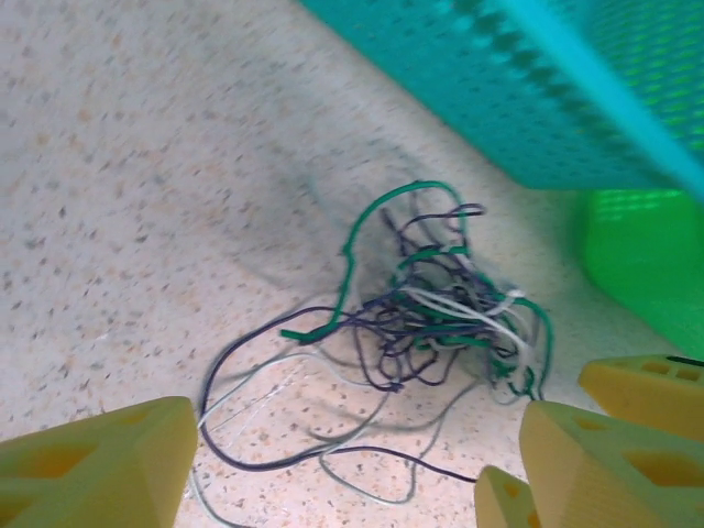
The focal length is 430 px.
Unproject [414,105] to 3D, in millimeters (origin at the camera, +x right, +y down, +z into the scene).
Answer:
(36, -93, 250)

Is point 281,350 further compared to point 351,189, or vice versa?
point 351,189

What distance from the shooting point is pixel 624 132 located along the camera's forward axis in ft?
0.532

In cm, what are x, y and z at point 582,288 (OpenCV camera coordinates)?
(16.6, 1.8, 30.7)

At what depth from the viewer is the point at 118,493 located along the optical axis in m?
0.063

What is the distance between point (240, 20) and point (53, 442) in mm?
198

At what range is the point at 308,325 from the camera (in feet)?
0.663

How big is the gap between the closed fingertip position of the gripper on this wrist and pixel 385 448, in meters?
0.136

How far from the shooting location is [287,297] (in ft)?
0.653

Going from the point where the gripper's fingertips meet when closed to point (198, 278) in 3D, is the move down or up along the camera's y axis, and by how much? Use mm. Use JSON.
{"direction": "up", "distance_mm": 28}

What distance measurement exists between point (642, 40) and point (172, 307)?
1.103 ft

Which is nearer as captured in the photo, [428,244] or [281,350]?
[281,350]

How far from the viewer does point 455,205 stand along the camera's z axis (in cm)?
25.6

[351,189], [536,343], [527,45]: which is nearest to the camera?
[527,45]

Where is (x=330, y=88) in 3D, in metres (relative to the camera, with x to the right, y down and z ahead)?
(-0.011, -0.092, 0.224)

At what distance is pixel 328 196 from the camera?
0.215 metres

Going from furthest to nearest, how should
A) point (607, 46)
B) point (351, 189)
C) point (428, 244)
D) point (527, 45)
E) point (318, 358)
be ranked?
1. point (607, 46)
2. point (428, 244)
3. point (351, 189)
4. point (318, 358)
5. point (527, 45)

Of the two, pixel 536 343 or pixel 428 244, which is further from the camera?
pixel 536 343

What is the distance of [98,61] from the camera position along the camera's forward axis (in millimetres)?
172

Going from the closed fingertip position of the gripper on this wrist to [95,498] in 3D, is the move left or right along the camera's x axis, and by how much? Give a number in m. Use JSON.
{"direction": "left", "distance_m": 0.036}

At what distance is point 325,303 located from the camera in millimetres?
208

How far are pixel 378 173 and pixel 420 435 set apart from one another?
141 millimetres

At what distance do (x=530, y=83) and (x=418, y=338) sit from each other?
13.0 centimetres

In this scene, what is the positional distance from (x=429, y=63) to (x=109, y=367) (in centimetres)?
19.3

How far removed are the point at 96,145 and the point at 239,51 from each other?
80 millimetres

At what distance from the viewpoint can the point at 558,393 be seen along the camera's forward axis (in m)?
0.281

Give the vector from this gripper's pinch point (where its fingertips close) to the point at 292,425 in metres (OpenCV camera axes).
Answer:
(-0.028, 0.039, 0.100)
